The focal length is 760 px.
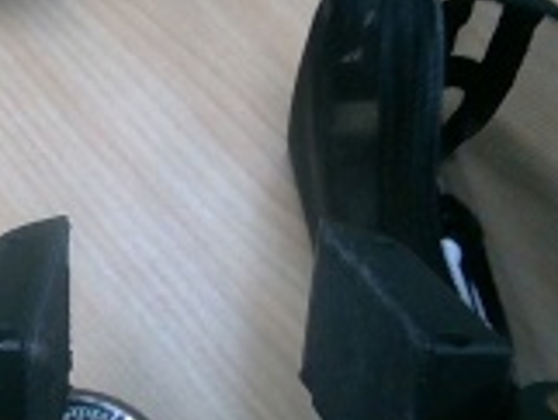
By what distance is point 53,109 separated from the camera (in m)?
0.237

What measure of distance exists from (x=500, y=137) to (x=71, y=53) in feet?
0.480

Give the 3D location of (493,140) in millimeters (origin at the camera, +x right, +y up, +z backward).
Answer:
(68, 22, -269)

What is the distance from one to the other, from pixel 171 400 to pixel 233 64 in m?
0.128

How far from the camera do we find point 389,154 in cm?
16.2

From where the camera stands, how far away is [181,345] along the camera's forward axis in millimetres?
195

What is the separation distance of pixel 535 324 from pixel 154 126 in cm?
12.5

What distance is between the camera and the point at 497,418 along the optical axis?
0.259 ft

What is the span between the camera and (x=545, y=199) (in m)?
0.256

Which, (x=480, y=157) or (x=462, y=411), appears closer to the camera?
(x=462, y=411)

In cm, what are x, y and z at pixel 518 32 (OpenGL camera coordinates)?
(6.3, 4.8, -22.6)

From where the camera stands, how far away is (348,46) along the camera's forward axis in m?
0.187

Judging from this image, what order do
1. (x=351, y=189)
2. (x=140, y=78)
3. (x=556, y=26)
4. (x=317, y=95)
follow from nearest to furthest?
(x=351, y=189) → (x=317, y=95) → (x=556, y=26) → (x=140, y=78)

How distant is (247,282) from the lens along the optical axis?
0.697ft

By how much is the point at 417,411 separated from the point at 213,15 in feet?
0.743

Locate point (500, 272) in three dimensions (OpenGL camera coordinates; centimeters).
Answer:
(6.2, -1.8, -23.4)

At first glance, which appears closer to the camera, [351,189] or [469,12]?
[351,189]

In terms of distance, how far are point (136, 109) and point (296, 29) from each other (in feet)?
0.242

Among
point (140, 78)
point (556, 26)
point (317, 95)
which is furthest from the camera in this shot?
point (140, 78)

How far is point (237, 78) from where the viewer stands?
26.3cm

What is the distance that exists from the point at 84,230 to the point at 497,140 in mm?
141

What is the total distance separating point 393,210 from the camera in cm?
15.3

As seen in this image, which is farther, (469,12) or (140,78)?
(140,78)
